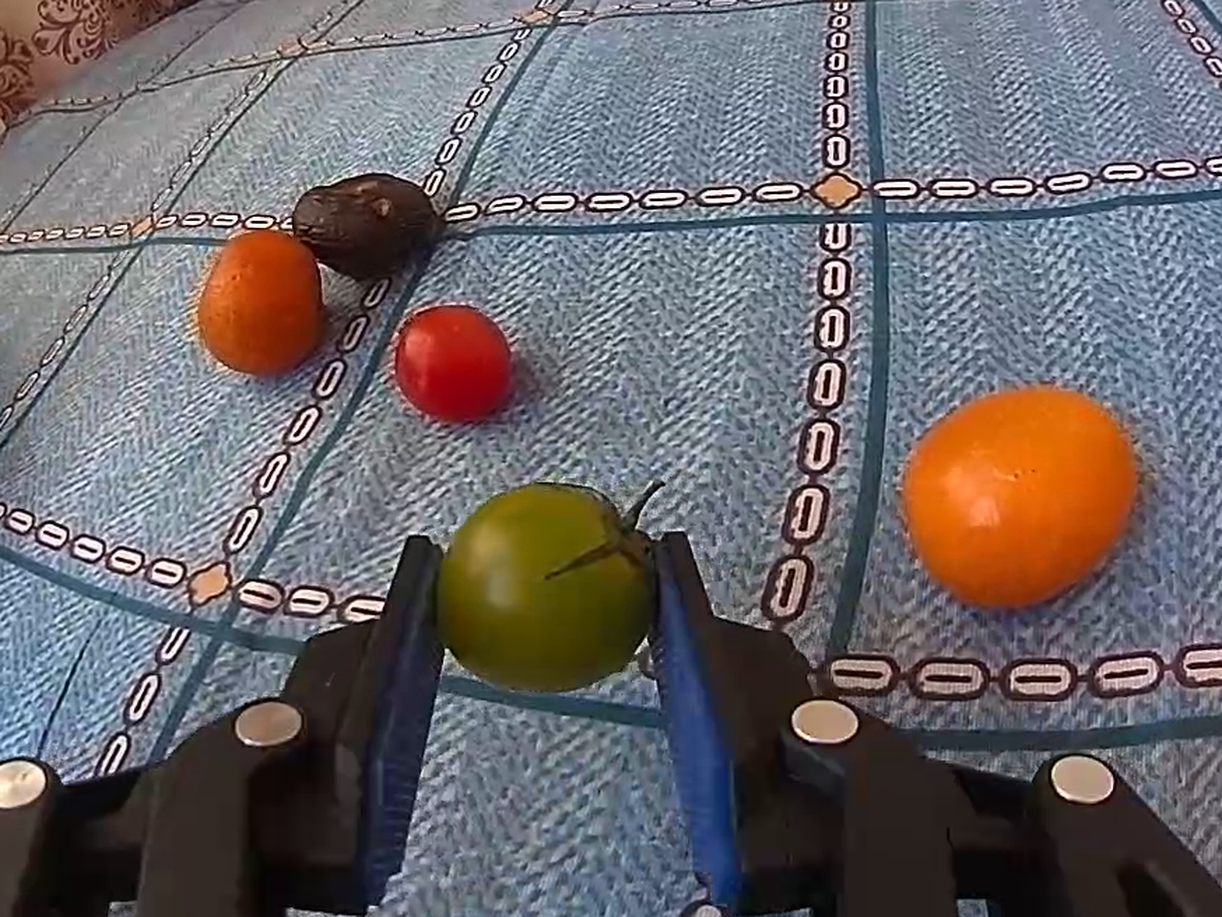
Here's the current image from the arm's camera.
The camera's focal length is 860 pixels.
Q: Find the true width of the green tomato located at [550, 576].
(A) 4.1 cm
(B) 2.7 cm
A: (B)
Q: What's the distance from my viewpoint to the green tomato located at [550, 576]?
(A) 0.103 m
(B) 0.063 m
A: (A)
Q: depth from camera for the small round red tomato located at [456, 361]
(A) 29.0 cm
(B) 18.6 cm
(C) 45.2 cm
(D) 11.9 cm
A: (B)
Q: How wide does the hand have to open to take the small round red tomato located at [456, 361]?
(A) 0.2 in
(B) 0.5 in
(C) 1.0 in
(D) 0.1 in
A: (C)
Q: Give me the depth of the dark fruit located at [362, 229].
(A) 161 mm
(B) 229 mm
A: (B)
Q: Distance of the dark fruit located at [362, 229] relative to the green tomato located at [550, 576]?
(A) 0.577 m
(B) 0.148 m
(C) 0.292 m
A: (B)
